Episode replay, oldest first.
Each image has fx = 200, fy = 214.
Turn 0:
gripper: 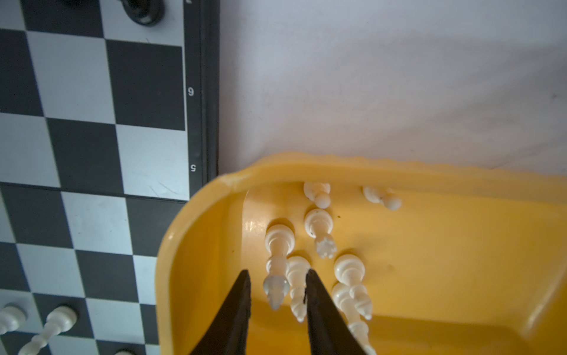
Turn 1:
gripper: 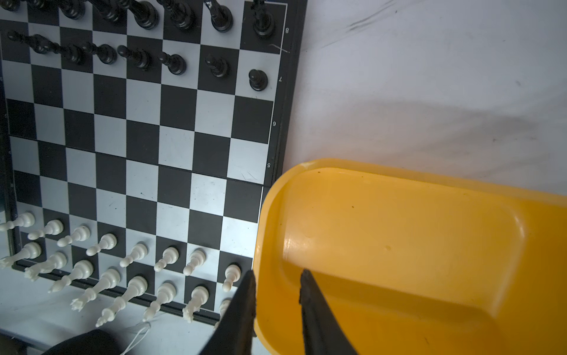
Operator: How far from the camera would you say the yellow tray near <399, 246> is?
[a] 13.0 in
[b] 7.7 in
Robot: [b]
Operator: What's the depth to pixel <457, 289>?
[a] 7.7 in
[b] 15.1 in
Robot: [a]
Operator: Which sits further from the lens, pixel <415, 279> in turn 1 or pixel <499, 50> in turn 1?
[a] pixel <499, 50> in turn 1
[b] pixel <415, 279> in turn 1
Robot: [b]
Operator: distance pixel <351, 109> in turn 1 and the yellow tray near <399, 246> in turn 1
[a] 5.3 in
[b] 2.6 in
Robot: [a]
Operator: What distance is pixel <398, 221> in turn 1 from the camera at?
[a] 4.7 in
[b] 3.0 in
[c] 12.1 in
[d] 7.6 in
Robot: [d]
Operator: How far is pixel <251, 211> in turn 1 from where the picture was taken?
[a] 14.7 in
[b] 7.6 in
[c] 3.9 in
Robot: [b]
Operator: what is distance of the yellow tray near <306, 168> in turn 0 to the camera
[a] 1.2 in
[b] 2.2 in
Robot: [b]
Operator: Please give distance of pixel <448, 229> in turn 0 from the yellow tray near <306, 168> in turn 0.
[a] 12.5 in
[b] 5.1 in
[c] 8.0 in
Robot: [b]
